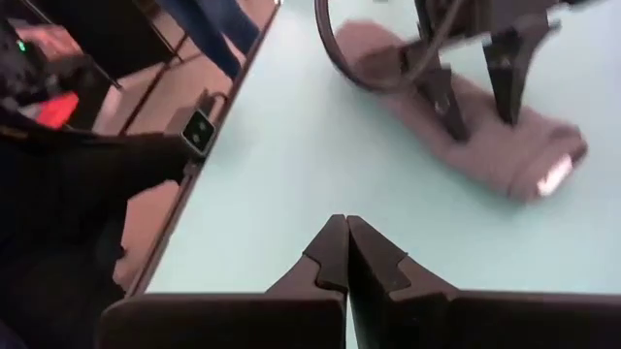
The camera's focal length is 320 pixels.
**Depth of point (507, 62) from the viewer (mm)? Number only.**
250

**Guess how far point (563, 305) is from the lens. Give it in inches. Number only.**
1.4

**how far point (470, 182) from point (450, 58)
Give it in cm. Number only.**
15.8

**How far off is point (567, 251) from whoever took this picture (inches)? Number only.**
9.0

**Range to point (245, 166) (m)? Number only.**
0.373

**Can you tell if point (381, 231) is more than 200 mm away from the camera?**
yes

